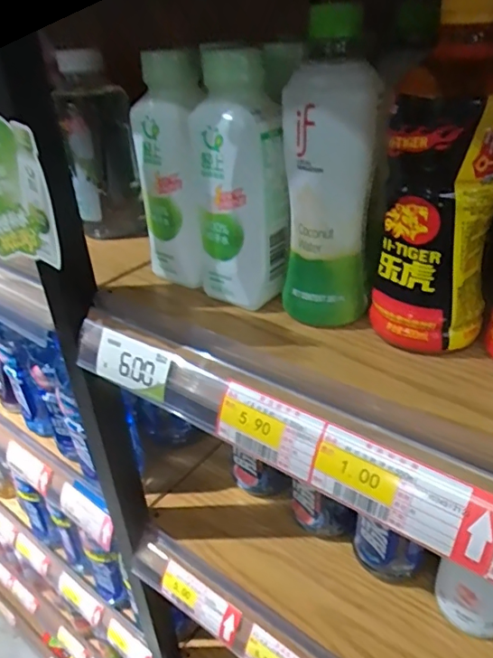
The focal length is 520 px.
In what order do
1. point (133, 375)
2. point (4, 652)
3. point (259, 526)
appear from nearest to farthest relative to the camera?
point (133, 375)
point (259, 526)
point (4, 652)

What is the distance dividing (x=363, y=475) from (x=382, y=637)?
0.260 metres

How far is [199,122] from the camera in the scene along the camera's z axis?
32.2cm

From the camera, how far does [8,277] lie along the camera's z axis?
1.564 feet

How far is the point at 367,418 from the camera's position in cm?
27.6

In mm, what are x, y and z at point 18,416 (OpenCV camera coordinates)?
(-306, 117, 691)

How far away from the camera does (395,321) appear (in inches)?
12.56

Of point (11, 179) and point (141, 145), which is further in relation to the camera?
point (141, 145)

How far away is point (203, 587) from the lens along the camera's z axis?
49.4 centimetres

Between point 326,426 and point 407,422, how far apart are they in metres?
0.043

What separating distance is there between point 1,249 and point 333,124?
23.3 cm

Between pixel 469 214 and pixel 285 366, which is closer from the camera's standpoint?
pixel 469 214

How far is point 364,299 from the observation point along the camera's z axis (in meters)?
0.349

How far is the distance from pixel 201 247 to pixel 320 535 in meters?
0.318

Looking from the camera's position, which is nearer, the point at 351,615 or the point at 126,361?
the point at 126,361

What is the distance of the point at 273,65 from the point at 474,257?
164 mm

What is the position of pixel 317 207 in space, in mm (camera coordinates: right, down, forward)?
(43, -74, 312)

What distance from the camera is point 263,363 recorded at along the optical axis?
0.322 metres

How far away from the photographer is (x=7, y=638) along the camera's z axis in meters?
1.459

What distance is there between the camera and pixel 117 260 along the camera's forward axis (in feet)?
1.492

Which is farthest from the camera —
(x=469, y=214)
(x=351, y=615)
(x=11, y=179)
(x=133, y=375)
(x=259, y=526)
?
(x=259, y=526)

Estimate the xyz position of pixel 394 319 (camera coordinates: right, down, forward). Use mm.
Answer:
(92, -6, 320)

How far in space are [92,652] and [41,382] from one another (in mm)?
734
